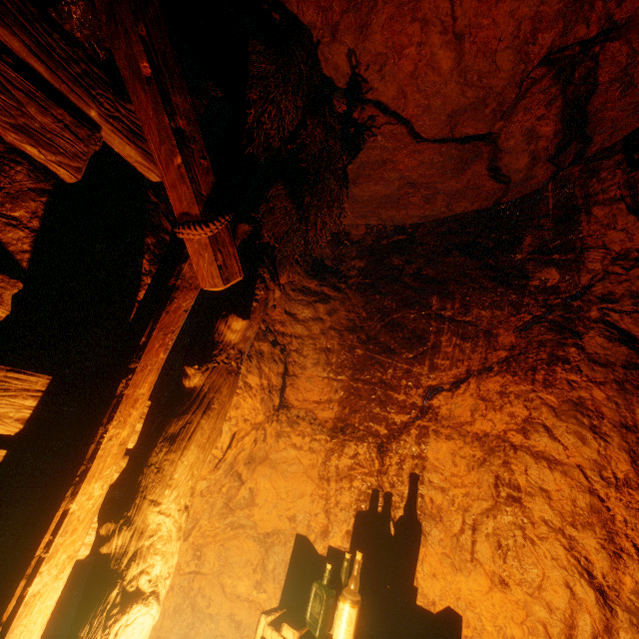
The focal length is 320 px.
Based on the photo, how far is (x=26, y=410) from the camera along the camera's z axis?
1.27 m

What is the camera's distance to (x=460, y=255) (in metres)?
3.15

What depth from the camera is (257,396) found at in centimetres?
278

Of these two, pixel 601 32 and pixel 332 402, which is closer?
pixel 601 32

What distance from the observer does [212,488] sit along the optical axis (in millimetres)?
2676

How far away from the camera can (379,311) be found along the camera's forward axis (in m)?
3.43

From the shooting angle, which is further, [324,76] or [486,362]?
[486,362]

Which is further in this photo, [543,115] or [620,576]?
[543,115]

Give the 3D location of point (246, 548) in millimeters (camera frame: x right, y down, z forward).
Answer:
(-672, 2100, 2928)

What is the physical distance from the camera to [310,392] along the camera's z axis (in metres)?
3.21

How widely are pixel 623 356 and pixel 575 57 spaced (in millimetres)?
1847

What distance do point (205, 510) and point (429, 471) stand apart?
191 centimetres

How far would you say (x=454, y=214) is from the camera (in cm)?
330

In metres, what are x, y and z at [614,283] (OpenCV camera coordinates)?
(2.08, -0.26, 2.26)

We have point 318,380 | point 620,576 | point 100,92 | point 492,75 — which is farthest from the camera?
point 318,380

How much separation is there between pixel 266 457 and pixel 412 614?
158cm

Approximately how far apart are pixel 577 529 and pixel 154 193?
3327 mm

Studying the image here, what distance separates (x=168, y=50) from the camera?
4.25 feet

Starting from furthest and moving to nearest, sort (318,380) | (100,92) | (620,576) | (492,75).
1. (318,380)
2. (492,75)
3. (620,576)
4. (100,92)

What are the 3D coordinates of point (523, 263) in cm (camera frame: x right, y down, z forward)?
(179, -49, 280)

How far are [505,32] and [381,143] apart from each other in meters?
1.07

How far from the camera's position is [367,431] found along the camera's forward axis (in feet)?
9.46

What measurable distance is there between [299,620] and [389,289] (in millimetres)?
2778
